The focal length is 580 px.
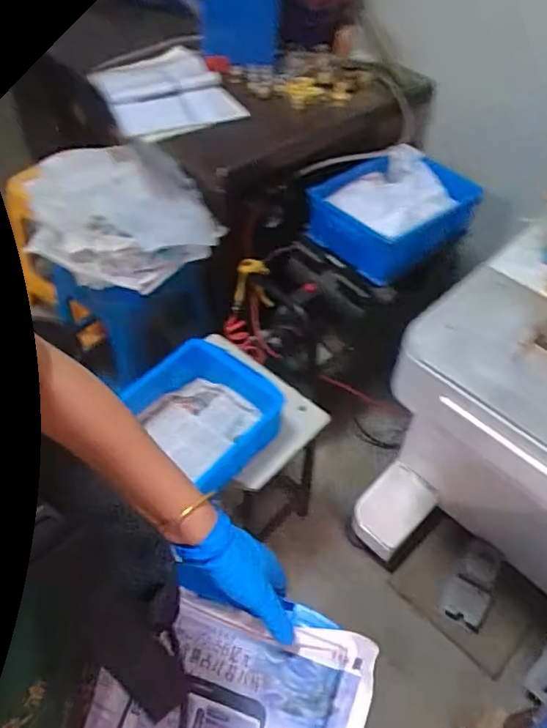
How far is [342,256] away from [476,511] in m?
0.650

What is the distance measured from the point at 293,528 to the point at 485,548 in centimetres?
45.0

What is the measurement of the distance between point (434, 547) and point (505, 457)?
599 millimetres

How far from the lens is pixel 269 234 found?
1355mm

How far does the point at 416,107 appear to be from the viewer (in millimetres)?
1525

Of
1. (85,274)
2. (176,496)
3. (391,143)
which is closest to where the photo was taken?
(176,496)

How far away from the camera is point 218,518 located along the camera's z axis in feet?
1.624

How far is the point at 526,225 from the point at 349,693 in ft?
3.199

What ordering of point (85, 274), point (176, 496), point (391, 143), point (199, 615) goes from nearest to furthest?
point (176, 496), point (199, 615), point (85, 274), point (391, 143)

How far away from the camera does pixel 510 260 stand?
105.3 centimetres

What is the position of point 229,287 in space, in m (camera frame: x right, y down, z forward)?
(-0.107, -0.188, 1.428)

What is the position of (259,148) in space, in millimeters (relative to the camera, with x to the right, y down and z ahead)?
(-30, -450, 1213)

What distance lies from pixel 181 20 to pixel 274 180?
41.7 cm

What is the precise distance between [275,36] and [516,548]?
1364mm

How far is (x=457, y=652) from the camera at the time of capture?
49.90 inches

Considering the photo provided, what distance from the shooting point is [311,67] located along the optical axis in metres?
1.319

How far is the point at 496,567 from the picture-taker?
1326mm

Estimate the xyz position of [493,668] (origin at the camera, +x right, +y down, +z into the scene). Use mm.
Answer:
(470, 650, 1241)

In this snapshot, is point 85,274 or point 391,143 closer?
point 85,274

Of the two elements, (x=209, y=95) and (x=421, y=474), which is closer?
(x=209, y=95)

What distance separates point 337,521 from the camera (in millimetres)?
1467

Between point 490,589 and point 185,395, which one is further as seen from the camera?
point 490,589

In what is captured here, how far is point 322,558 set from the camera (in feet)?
4.578
